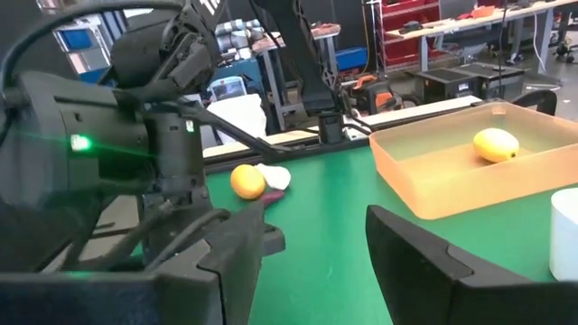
open gripper how much for the round orange fruit at (247, 180) (millimeters)? Just the number.
Answer: 70
What is the distance between the camera and the round orange fruit at (247, 180) (millimeters)? Just the number.
Answer: 528
